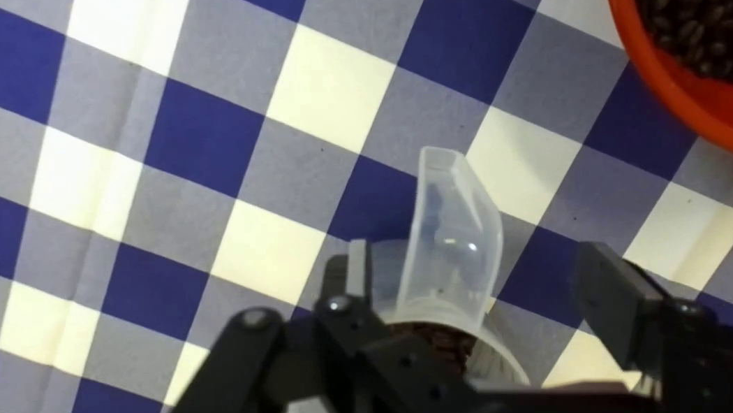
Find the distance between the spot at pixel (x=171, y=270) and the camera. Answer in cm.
Somewhere near 24.7 cm.
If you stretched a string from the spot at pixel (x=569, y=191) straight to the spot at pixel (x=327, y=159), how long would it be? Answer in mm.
I get 109 mm.
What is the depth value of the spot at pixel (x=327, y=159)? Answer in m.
Roughly 0.226 m.
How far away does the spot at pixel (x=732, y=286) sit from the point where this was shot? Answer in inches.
Looks like 9.3 in.
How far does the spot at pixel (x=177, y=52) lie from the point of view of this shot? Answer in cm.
About 21.4 cm from the camera.
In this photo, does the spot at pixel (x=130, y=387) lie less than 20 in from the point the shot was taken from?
yes
